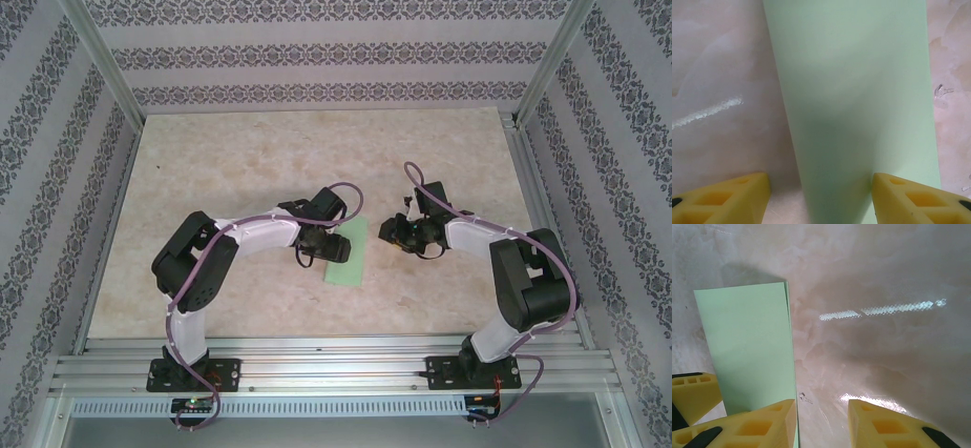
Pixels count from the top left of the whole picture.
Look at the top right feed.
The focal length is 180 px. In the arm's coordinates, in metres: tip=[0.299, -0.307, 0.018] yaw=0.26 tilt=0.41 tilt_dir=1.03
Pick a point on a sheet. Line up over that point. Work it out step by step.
Sheet: at (859, 107)
Going straight down, the gripper lands at: (817, 176)
Error right in the picture ≈ 0.023 m
Error up in the picture ≈ 0.036 m
Picture right, in the arm's axes = (cos(yaw), sin(yaw)) = (cos(0.26), sin(0.26)) = (0.966, 0.257)
Picture up, in the arm's axes = (-sin(yaw), cos(yaw)) = (-0.257, 0.966)
Move = error right × picture right + error up × picture up = 0.023 × (0.966, 0.257) + 0.036 × (-0.257, 0.966) = (0.013, 0.041) m
New position = tip + move = (0.299, -0.307) + (0.013, 0.041) = (0.312, -0.266) m
Distance to move = √(0.013² + 0.041²) = 0.043 m
Lined up before the move (within 0.02 m)? 0.043 ≥ 0.02, so no
